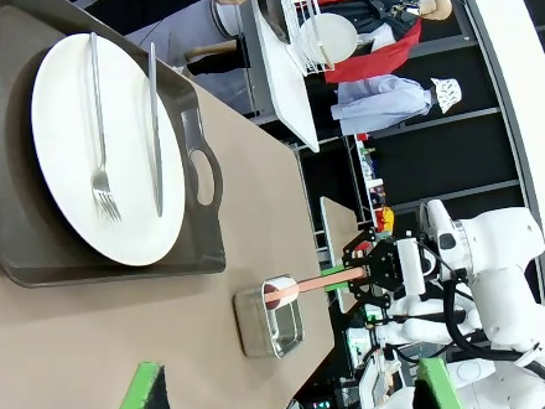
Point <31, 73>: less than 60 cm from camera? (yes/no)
yes

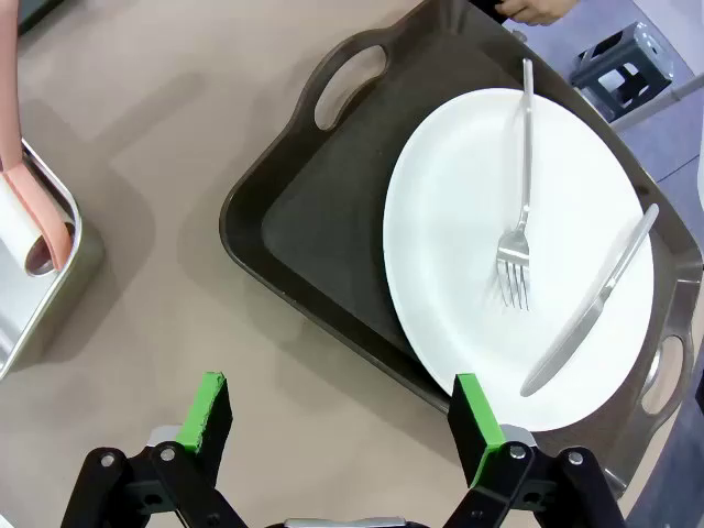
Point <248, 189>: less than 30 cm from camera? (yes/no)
yes

